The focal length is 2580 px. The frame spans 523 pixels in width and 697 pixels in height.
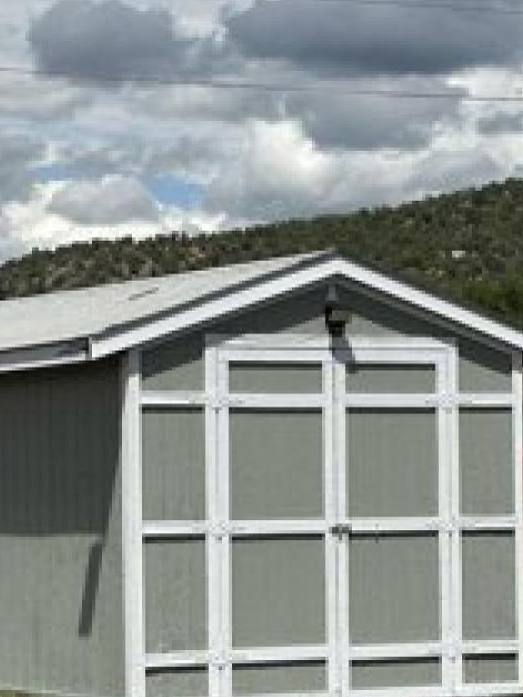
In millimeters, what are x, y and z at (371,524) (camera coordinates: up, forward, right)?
(-1199, 17497, 747)

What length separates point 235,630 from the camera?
56.1ft

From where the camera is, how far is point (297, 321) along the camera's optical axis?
17.4m

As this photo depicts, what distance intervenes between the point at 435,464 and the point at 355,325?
114 cm

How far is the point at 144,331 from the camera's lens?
54.6ft

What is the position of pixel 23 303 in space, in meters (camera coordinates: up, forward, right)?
(0.38, 21.74, -2.01)

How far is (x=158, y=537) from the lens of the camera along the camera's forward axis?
16.8 metres

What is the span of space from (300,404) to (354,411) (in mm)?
426

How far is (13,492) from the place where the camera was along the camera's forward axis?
18.1 m

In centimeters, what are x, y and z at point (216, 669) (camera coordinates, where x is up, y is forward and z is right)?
(-212, 1697, -30)

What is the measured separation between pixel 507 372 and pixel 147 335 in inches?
116

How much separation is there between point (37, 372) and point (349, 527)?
242 centimetres

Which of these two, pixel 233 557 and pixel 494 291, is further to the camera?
pixel 494 291

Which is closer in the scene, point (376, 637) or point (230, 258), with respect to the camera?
point (376, 637)

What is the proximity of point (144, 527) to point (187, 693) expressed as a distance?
1140 millimetres

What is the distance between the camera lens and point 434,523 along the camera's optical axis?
17.8m

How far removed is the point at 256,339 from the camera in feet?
56.5

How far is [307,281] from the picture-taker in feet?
56.9

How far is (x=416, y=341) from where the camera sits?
1782 centimetres

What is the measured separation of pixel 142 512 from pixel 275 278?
71.9 inches
